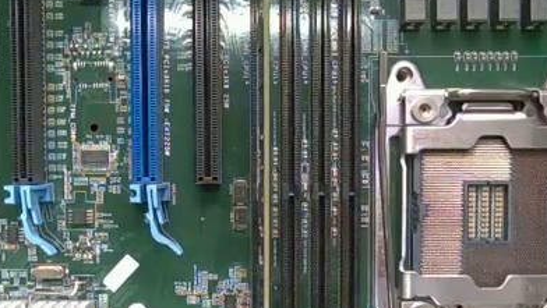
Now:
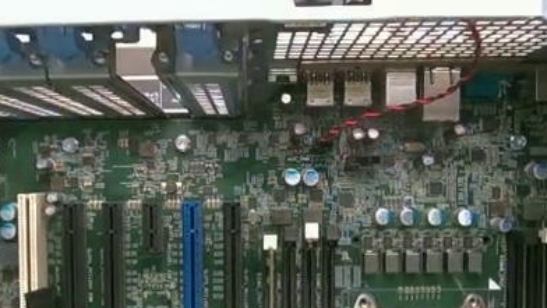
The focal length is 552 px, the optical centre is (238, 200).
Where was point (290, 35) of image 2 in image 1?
out of view
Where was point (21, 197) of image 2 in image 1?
out of view
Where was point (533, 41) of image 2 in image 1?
out of view
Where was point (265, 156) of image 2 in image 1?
out of view
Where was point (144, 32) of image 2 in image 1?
out of view
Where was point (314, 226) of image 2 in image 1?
out of view
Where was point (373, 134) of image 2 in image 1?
out of view
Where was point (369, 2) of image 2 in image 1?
out of view
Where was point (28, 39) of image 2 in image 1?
out of view
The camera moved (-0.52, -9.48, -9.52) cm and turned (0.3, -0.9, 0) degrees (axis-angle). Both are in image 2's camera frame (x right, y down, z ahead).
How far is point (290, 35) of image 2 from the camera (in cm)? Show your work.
In image 1: out of view, so can't triangulate
Depth ≈ 20.2 cm
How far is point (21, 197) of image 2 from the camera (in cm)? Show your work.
In image 1: out of view, so can't triangulate
Depth ≈ 27.1 cm
